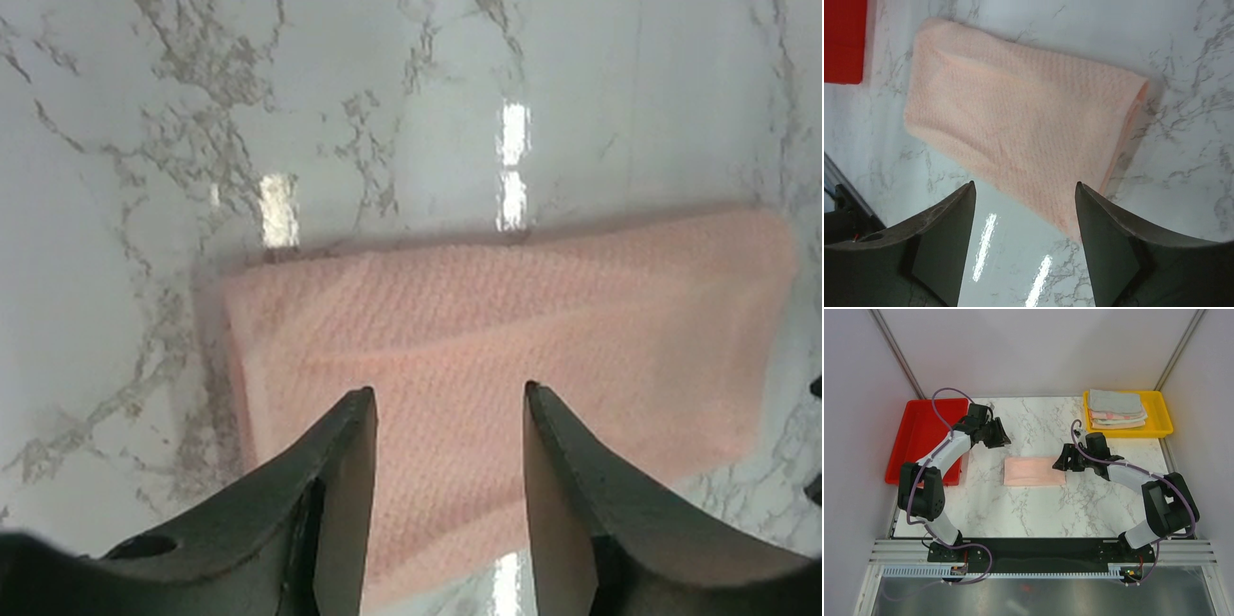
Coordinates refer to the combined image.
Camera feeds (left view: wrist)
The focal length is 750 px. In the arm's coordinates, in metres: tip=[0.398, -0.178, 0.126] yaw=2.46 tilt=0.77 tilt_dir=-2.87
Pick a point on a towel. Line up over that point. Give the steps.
Towel: at (555, 332)
Spot straight below the gripper: (283, 286)
Gap right in the image ≈ 0.107 m
Gap up in the image ≈ -0.032 m
Image right, in the arm's axes = (cos(yaw), sin(yaw)) = (cos(2.46), sin(2.46)) = (-0.777, 0.630)
Image up, in the arm's axes = (-sin(yaw), cos(yaw)) = (-0.630, -0.777)
Move = gap right × image right + gap up × image up = 0.107 × (-0.777, 0.630) + (-0.032) × (-0.630, -0.777) = (-0.063, 0.092) m
Target = tip + move = (0.398, -0.178) + (-0.063, 0.092) = (0.335, -0.086) m
Length of the move = √((-0.063)² + 0.092²) = 0.112 m
Lined up to begin with (within 0.02 m)? 0.112 ≥ 0.02, so no
